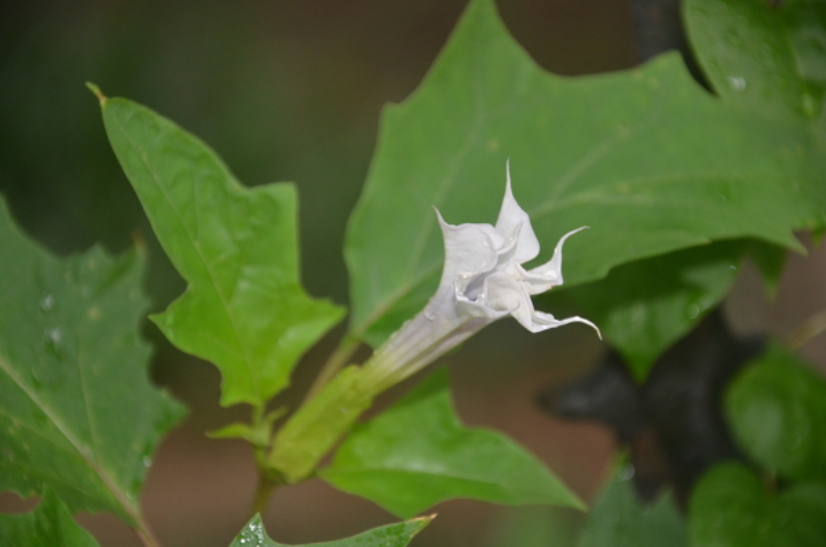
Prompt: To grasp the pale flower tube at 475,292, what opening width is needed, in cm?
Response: About 2.9 cm.

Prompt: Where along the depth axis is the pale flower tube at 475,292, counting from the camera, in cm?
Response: About 22.7 cm.

